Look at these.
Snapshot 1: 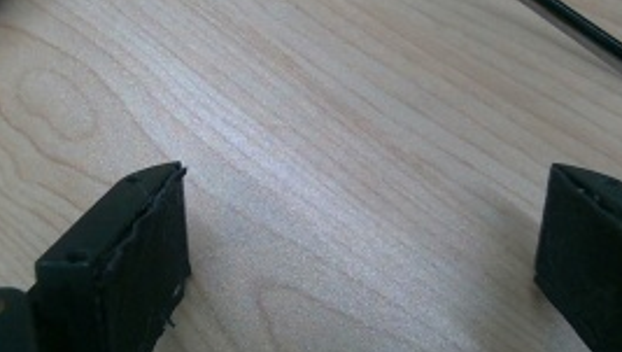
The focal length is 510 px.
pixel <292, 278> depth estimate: 10.8 centimeters
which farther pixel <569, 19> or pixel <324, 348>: pixel <569, 19>
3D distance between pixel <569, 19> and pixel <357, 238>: 8.0 centimeters
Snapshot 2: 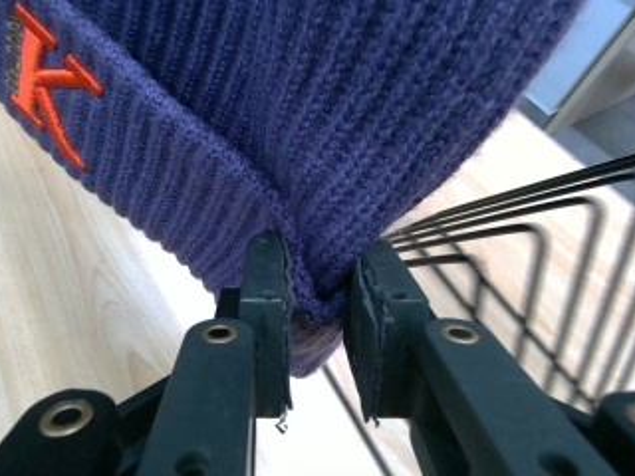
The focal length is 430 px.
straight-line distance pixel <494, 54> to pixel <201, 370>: 6.2 centimeters
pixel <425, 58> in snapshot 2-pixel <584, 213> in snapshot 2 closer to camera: pixel <425, 58> in snapshot 2
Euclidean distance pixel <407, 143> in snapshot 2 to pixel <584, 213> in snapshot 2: 42.8 centimeters
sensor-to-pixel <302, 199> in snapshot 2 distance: 9.1 centimeters
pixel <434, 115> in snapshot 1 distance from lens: 12.1 centimeters
